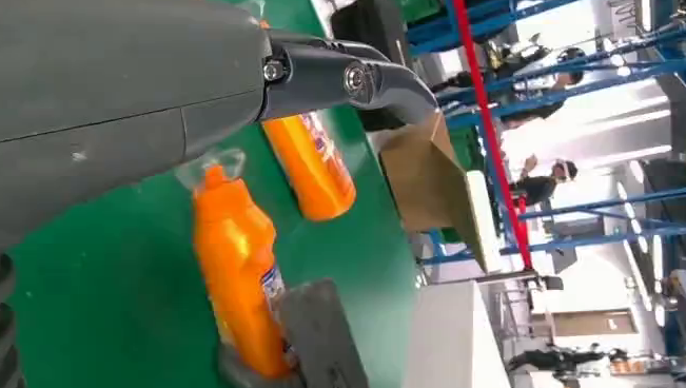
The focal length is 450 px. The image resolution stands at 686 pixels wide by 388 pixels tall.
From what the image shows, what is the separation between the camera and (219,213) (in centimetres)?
38.5

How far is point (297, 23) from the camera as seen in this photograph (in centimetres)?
74.5

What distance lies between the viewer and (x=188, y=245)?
45.0cm

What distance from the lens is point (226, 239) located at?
383mm
